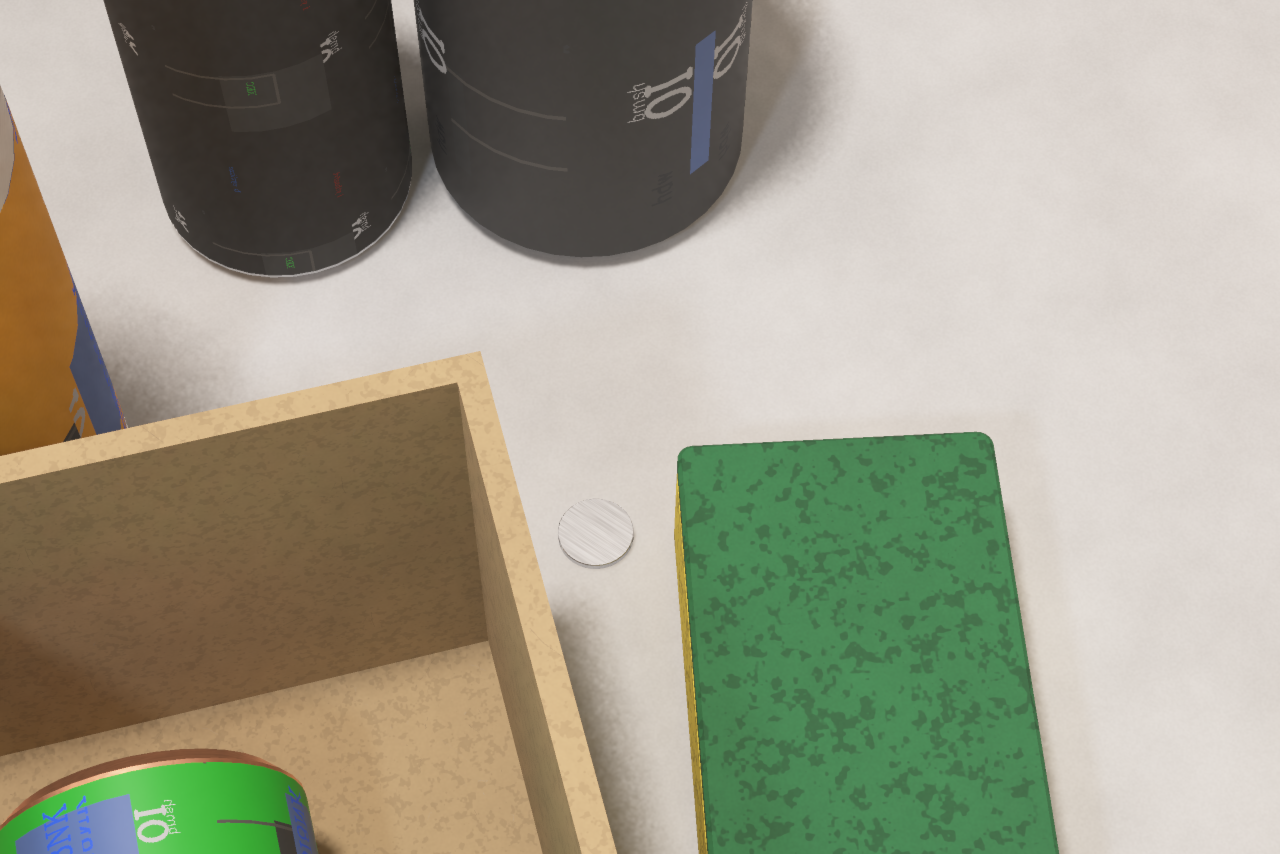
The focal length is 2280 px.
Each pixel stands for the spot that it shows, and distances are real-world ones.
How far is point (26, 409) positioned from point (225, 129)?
4.37 inches

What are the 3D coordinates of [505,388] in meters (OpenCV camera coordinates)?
(-0.034, -0.010, 0.573)

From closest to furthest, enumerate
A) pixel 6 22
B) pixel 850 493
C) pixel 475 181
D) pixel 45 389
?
pixel 45 389 < pixel 850 493 < pixel 475 181 < pixel 6 22

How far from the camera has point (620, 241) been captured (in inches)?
22.91

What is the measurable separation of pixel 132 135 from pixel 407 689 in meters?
0.182

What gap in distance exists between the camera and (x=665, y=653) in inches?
21.14

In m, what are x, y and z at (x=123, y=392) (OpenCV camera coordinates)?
(-0.130, -0.009, 0.572)

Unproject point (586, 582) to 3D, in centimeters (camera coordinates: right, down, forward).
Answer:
(-1.3, 3.7, 54.6)

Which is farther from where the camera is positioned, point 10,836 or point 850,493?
point 850,493

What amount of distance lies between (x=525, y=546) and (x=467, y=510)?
6.4cm

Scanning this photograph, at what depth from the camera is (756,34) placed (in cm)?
63.1

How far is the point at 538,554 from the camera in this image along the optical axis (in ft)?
1.804

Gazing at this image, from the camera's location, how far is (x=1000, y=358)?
1.899 feet

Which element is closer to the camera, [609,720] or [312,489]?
[312,489]

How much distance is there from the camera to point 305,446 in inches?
17.29

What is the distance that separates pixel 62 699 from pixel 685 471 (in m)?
0.147

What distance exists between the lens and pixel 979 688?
489 millimetres

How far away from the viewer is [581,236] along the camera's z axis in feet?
1.896

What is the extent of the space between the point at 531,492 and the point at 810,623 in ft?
0.304

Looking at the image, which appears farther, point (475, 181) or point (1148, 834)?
point (475, 181)

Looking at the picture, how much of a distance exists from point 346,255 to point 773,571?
0.503 feet

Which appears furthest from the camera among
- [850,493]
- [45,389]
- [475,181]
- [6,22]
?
[6,22]

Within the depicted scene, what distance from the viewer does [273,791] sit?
1.515 feet
